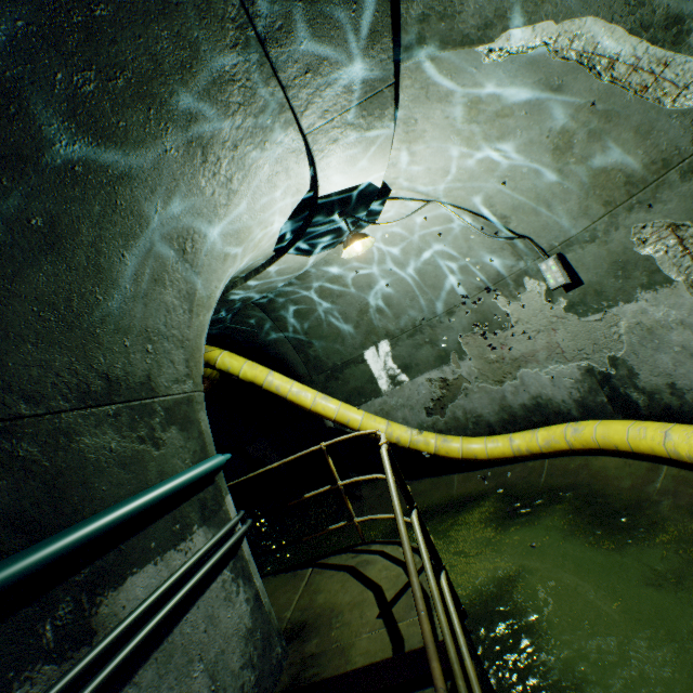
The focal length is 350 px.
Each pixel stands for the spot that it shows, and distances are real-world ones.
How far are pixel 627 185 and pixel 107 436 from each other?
466 cm

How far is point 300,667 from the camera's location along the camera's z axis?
2580mm

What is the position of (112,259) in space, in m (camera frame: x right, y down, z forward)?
(-1.42, -0.53, 2.10)

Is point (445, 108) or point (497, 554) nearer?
point (445, 108)

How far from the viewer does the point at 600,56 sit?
247cm

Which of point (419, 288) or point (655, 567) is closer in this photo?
point (655, 567)

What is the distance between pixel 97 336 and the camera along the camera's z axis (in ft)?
6.75

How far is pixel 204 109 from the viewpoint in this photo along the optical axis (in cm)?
220

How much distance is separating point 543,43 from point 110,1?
274 cm

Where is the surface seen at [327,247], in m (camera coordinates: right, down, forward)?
(-0.28, -1.48, 5.17)

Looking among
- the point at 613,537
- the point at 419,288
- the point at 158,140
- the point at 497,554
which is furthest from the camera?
the point at 419,288

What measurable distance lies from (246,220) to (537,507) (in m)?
5.18

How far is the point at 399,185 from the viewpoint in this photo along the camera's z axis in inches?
173

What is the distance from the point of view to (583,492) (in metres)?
4.57

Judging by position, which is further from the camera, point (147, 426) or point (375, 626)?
point (375, 626)

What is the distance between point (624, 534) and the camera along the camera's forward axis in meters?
3.63

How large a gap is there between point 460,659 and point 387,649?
0.48 metres

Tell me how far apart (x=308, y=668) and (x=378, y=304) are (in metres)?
5.32

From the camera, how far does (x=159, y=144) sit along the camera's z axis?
210cm

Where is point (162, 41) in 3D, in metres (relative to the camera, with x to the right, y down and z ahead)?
(-0.94, -1.57, 1.78)

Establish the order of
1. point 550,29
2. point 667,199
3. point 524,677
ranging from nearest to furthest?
point 550,29 → point 524,677 → point 667,199

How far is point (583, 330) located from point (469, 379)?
7.06ft

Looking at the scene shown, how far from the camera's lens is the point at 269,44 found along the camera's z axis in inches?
80.3
